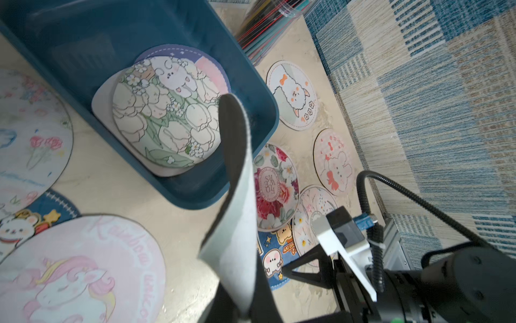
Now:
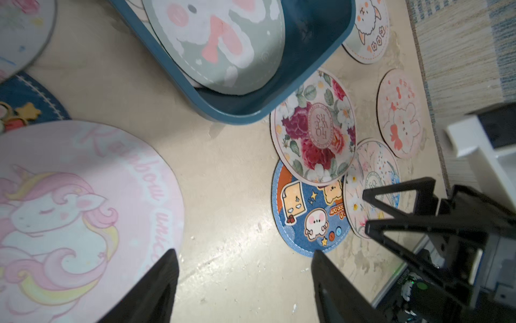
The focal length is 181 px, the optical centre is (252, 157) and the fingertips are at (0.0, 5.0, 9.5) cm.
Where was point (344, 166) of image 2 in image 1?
[290, 212]
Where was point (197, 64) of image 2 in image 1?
[171, 161]
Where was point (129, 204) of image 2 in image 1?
[123, 272]
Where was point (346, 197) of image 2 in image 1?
[295, 236]
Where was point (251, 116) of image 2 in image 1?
[212, 200]
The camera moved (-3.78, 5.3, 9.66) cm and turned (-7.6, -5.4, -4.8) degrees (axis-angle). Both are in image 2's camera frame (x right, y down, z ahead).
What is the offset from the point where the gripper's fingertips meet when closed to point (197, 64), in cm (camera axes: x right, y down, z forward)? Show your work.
Same point in image 1: (171, 161)
Lens distortion: small, but non-square pixels can throw off triangulation
Depth by eye ≈ 19.4 cm
Right of the camera ≈ -5.9 cm
Down from the camera ≈ -9.4 cm
From the fingertips = (right, down, depth) - fingertips = (-5.9, -9.4, 19.4) - (0.0, 5.0, 9.5) = (-5.9, -14.4, 9.9) cm
Between the fingers? no
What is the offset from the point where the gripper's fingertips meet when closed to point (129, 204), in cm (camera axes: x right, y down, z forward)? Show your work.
Same point in image 1: (123, 272)
Lens distortion: small, but non-square pixels can throw off triangulation
Depth by eye ≈ 17.8 cm
Right of the camera ≈ -12.1 cm
Down from the camera ≈ 4.3 cm
From the fingertips = (right, down, depth) - fingertips = (-12.1, 4.3, 17.8) - (0.0, 5.0, 9.5) = (-12.1, -0.7, 8.3) cm
Between the fingers? no
